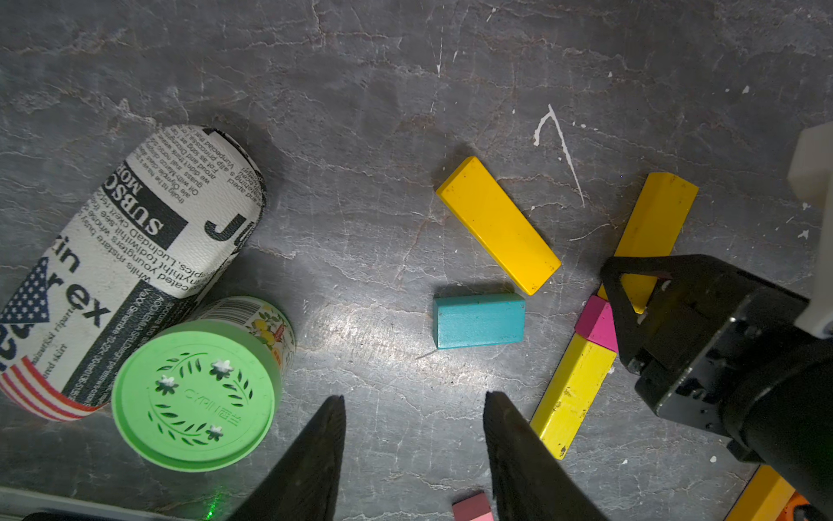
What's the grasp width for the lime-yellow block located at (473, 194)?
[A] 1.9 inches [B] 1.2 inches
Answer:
B
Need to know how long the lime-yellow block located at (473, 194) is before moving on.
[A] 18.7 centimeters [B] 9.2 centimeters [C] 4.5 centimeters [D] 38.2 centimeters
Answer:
B
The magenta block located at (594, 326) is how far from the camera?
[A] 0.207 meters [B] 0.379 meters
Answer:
A
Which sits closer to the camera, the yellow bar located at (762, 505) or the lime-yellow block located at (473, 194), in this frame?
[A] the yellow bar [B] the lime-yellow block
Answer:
B
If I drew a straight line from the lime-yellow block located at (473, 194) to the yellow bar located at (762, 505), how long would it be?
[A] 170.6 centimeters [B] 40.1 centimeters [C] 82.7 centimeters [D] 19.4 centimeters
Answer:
B
